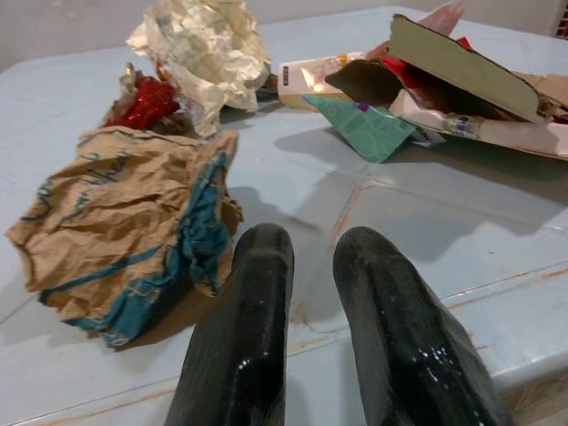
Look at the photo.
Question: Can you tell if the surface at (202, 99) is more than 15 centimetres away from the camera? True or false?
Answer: true

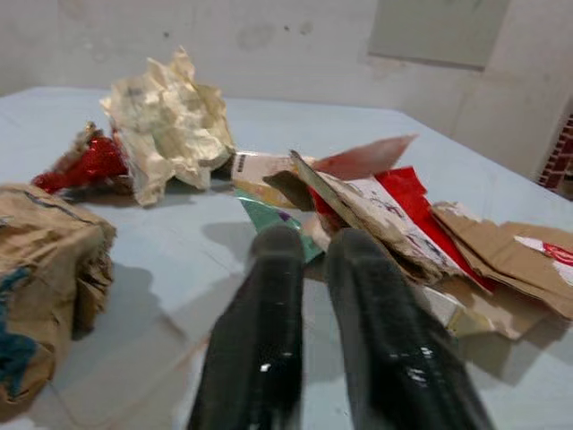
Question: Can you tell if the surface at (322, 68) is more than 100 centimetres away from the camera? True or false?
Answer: false

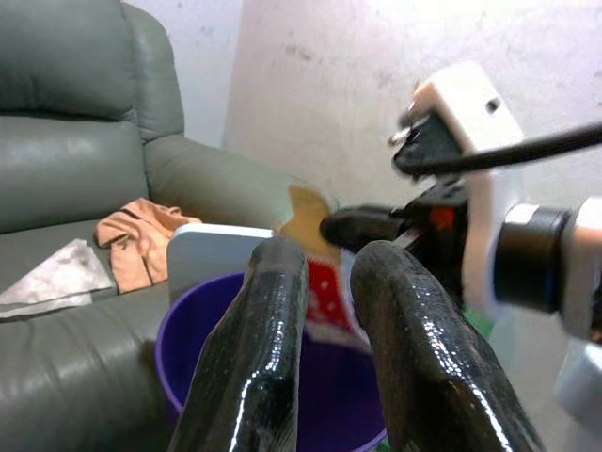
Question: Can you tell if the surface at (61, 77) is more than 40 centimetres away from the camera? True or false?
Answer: true

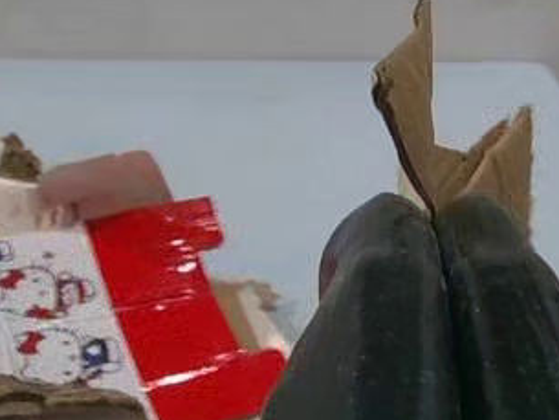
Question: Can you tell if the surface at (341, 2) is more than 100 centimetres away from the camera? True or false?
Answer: false

